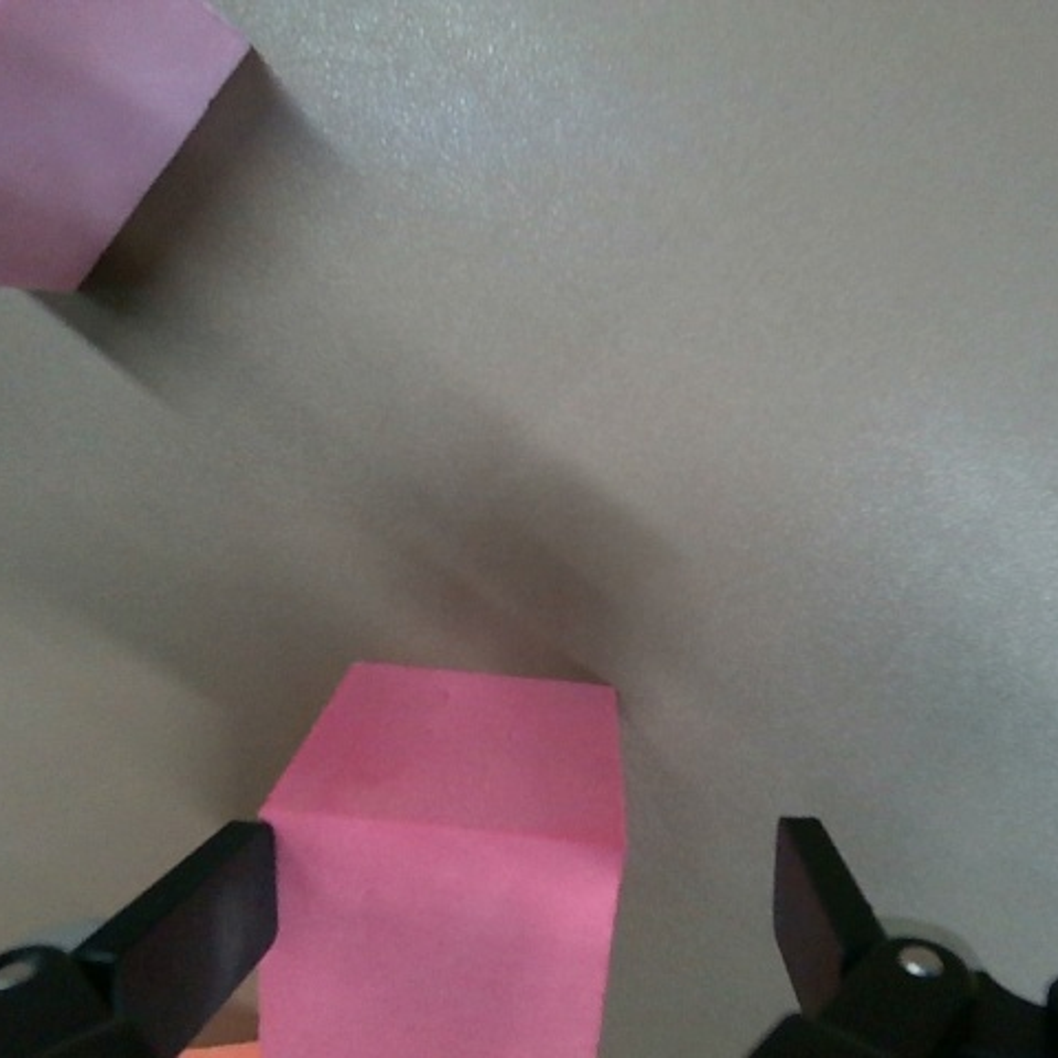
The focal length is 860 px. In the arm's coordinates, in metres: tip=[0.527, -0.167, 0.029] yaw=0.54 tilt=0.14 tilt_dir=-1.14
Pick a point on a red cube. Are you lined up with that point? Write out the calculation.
Red cube: pixel (455, 860)
Where the gripper would land: (526, 861)
Offset right in the image ≈ -0.009 m
Offset up in the image ≈ 0.017 m
Image right, in the arm's axes = (cos(yaw), sin(yaw)) = (cos(0.54), sin(0.54)) = (0.858, 0.514)
Image up, in the arm's axes = (-sin(yaw), cos(yaw)) = (-0.514, 0.858)
Move = offset right * image right + offset up * image up = -0.009 * (0.858, 0.514) + 0.017 * (-0.514, 0.858) = (-0.016, 0.010) m
Goal = tip + move = (0.527, -0.167) + (-0.016, 0.010) = (0.511, -0.157) m
Distance to move = sqrt((-0.016)^2 + 0.010^2) = 0.019 m
Lined up (within 0.02 m)? 0.019 < 0.02, so yes
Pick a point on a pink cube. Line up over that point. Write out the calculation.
Pink cube: pixel (25, 133)
Where the gripper would land: (526, 861)
Offset right in the image ≈ -0.073 m
Offset up in the image ≈ 0.130 m
Image right, in the arm's axes = (cos(yaw), sin(yaw)) = (cos(0.54), sin(0.54)) = (0.858, 0.514)
Image up, in the arm's axes = (-sin(yaw), cos(yaw)) = (-0.514, 0.858)
Move = offset right * image right + offset up * image up = -0.073 * (0.858, 0.514) + 0.130 * (-0.514, 0.858) = (-0.129, 0.074) m
Goal = tip + move = (0.527, -0.167) + (-0.129, 0.074) = (0.398, -0.093) m
Distance to move = sqrt((-0.129)^2 + 0.074^2) = 0.149 m
Lined up before the move (within 0.02 m)? 0.149 >= 0.02, so no
